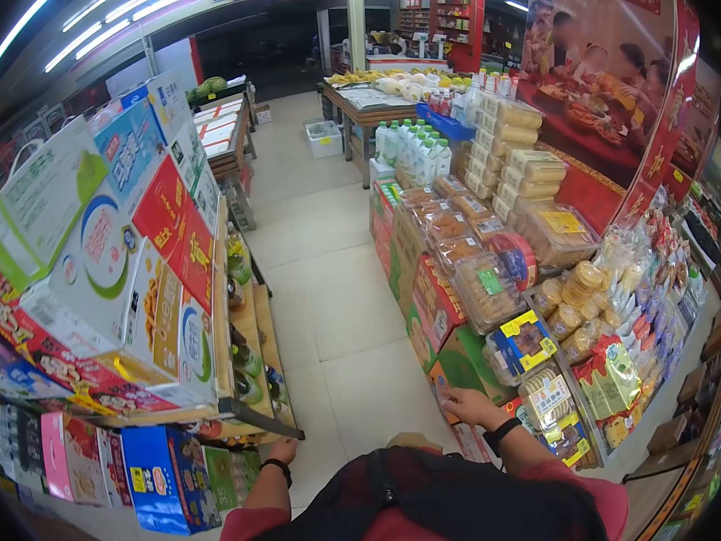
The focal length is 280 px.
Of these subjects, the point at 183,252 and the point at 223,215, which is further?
the point at 223,215

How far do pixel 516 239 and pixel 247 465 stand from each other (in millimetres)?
1440

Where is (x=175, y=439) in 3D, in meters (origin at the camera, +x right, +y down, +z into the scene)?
(-0.555, 0.514, 0.578)

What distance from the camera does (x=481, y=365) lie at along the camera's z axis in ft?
2.771

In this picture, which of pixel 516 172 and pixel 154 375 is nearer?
pixel 154 375

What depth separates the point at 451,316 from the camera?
3.138 feet

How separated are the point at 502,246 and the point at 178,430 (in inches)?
51.60

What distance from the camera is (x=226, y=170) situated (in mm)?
1559

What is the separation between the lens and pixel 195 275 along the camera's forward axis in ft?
2.277

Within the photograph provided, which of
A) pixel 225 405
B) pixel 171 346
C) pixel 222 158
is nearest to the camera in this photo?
pixel 171 346

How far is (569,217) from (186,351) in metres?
1.289

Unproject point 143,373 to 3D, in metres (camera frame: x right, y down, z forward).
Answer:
(-0.412, 0.199, 0.379)

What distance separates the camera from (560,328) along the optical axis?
2.229 feet

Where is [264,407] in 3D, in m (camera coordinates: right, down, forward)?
(-0.341, 0.490, 0.862)

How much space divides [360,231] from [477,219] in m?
0.988

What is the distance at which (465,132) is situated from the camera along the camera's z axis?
1.141m

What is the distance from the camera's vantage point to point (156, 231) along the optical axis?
523 mm

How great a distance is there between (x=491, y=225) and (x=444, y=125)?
1.899 ft

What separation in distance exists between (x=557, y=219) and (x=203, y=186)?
50.34 inches

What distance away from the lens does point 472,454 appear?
1.013 m

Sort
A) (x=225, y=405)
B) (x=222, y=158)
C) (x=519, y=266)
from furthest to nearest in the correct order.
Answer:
(x=222, y=158)
(x=519, y=266)
(x=225, y=405)

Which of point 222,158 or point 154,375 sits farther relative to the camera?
point 222,158

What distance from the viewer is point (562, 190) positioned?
902 millimetres
